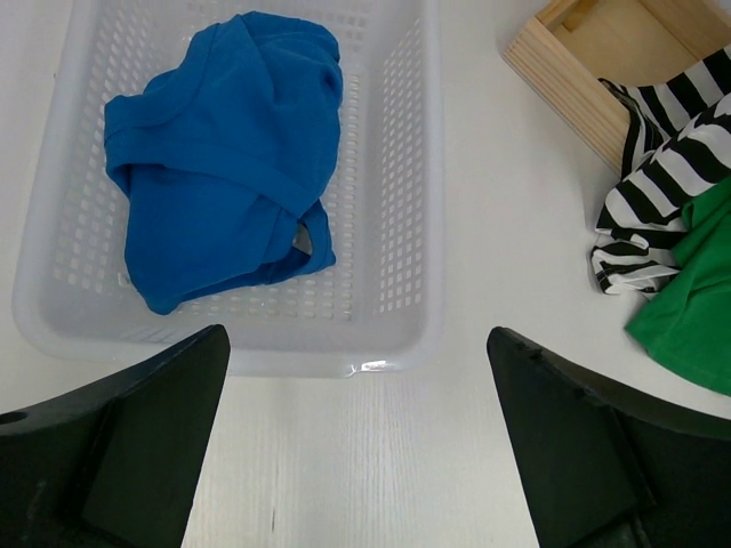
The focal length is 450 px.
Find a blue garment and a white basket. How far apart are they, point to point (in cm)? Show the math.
Blue garment: pixel (222, 156), depth: about 34.1 cm
White basket: pixel (367, 314), depth: about 39.3 cm
Gap across the image: about 16.8 cm
Depth gap = 39.3 - 34.1 = 5.2 cm
Straight-line distance = sqrt(gap across the image^2 + depth gap^2) = sqrt(16.8^2 + 5.2^2) = 17.6 cm
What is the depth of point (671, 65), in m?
0.551
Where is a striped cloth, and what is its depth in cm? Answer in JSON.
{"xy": [676, 156], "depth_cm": 36.5}
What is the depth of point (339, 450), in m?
0.370
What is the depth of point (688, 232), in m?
0.458
